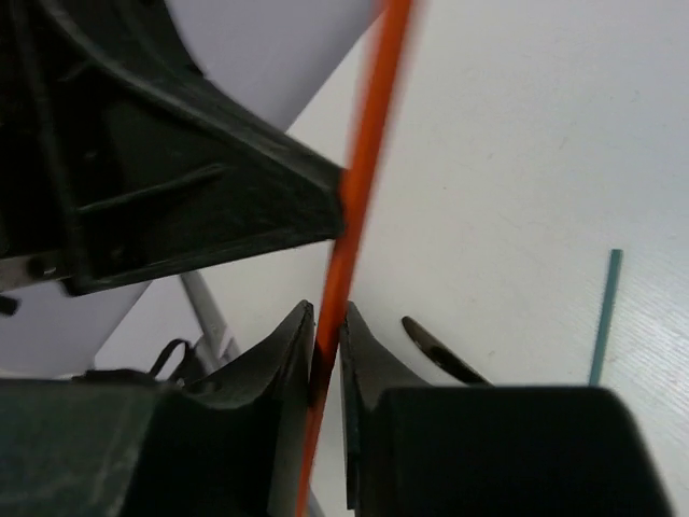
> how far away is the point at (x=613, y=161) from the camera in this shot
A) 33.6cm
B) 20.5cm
A
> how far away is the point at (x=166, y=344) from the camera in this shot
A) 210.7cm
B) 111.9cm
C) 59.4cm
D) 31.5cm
C
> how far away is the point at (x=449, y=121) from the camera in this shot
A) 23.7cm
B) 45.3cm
B
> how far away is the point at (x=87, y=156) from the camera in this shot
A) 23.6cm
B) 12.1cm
B
